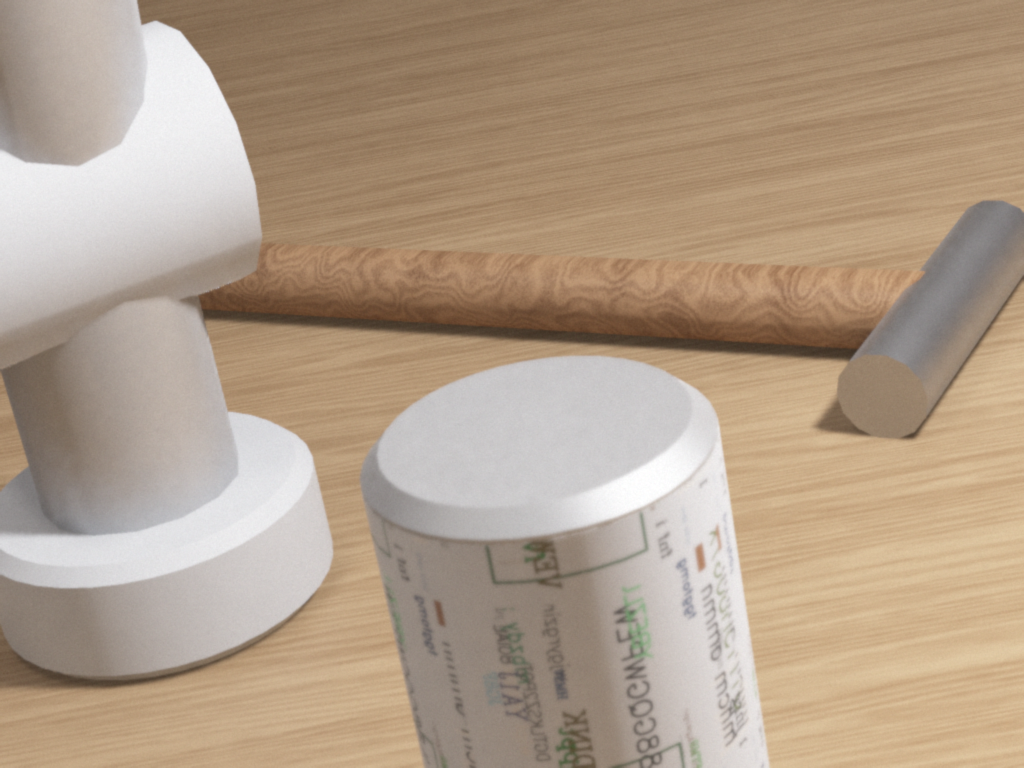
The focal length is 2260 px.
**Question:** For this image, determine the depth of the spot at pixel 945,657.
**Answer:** 53.8 cm

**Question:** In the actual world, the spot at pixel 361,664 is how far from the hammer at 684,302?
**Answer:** 18.3 cm

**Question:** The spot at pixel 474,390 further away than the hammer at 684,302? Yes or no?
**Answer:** no

